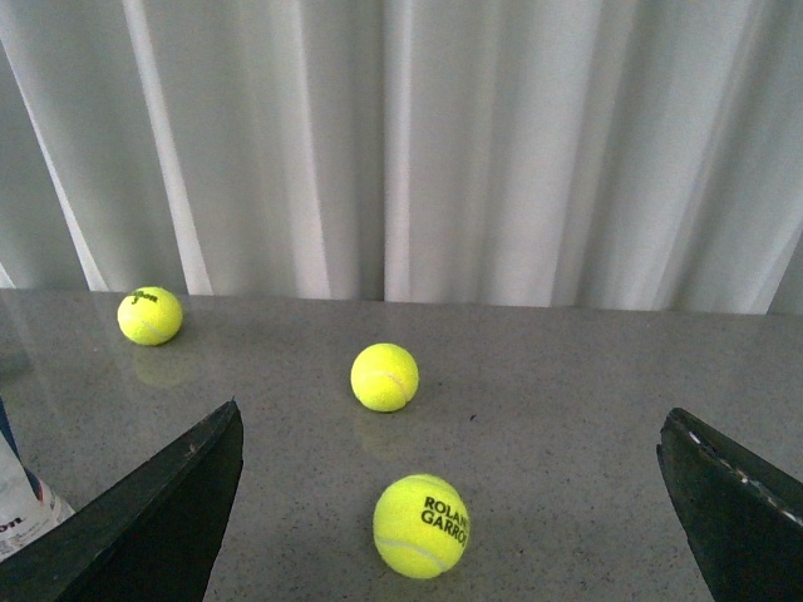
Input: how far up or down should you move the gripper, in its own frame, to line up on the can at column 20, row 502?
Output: down by 181 millimeters
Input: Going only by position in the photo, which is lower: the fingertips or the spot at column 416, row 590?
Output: the spot at column 416, row 590
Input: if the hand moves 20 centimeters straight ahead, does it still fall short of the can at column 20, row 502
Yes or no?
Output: no
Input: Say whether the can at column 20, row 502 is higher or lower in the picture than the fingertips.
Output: lower
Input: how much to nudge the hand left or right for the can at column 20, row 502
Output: left by 238 millimeters
